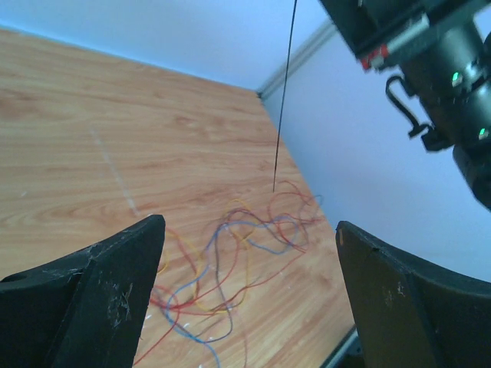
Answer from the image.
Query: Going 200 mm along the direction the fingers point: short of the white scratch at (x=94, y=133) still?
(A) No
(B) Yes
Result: (B)
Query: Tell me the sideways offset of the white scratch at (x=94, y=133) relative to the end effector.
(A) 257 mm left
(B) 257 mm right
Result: (A)
